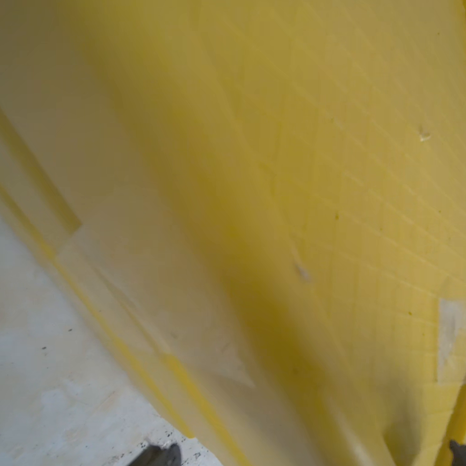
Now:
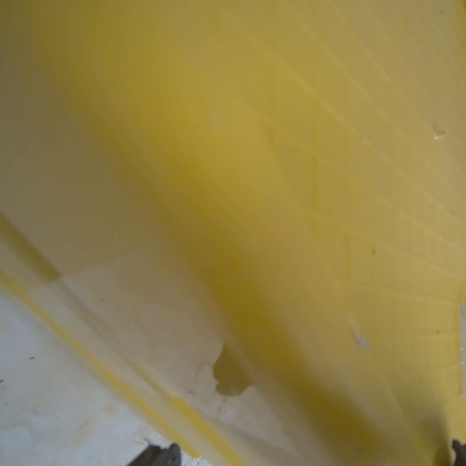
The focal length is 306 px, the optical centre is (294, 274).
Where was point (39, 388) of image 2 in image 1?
[75, 357]
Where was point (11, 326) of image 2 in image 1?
[54, 301]
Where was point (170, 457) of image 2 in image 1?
on the gripper
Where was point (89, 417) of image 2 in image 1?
[116, 388]
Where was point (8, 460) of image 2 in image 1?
[47, 417]
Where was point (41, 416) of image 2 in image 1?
[75, 382]
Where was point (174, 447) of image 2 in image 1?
on the gripper
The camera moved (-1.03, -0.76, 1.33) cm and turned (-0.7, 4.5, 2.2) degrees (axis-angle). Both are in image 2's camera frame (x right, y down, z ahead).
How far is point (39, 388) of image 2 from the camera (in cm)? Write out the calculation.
In image 1: (75, 357)
Lens distortion: small, but non-square pixels can throw off triangulation
Depth by eye ≈ 18.6 cm
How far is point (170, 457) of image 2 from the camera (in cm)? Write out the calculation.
In image 1: it moves with the camera, so can't triangulate
Depth by eye ≈ 9.2 cm
